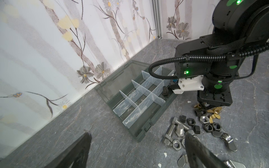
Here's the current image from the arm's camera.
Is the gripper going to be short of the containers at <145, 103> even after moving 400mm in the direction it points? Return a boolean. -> False
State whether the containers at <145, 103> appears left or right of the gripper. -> right
